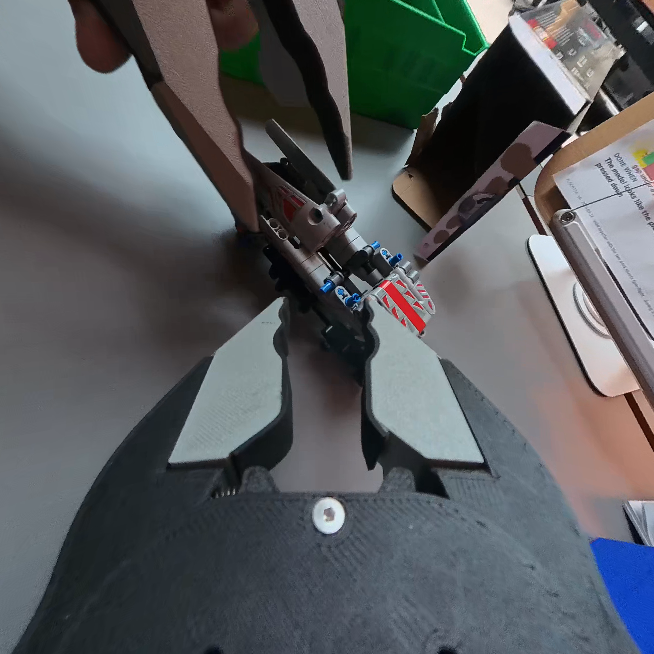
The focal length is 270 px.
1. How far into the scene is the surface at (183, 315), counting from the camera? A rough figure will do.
19 cm.
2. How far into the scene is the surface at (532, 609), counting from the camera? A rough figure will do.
4 cm.
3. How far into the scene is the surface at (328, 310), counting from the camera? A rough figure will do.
19 cm.
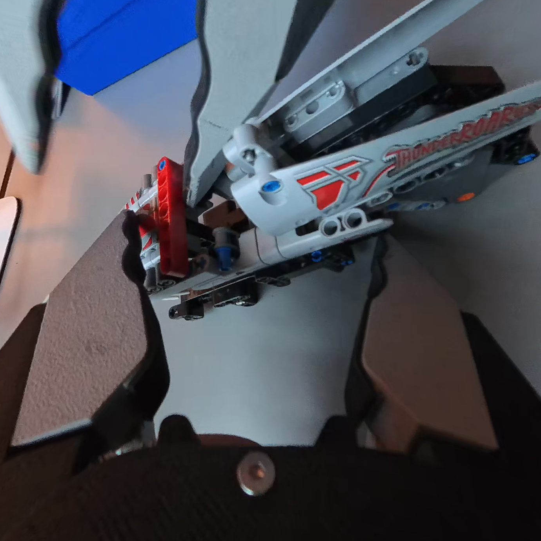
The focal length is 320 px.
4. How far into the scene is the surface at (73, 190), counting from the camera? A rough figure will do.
31 cm.
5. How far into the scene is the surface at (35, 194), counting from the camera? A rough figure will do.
35 cm.
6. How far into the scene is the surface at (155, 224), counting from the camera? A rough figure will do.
13 cm.
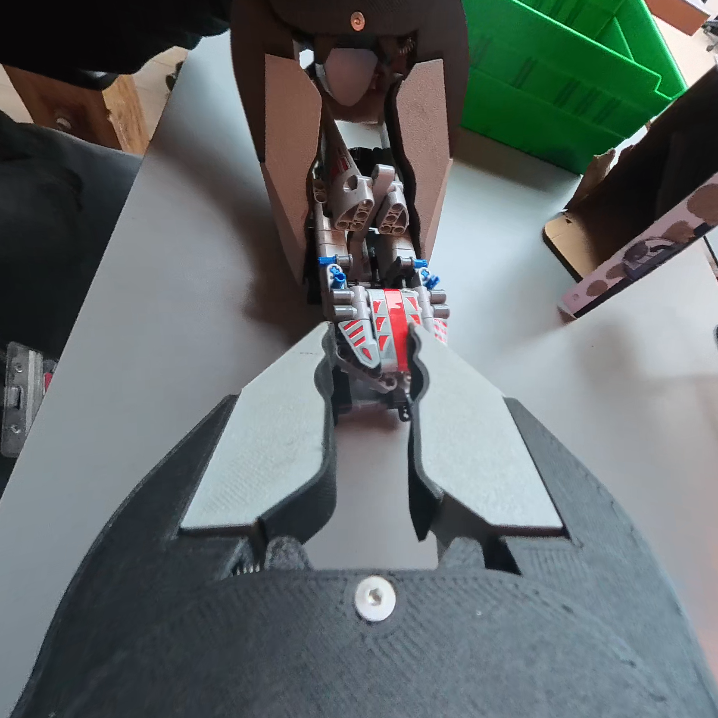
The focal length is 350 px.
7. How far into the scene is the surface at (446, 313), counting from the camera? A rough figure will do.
17 cm.
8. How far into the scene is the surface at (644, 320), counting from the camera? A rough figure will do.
32 cm.
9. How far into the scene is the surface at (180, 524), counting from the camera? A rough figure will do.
6 cm.
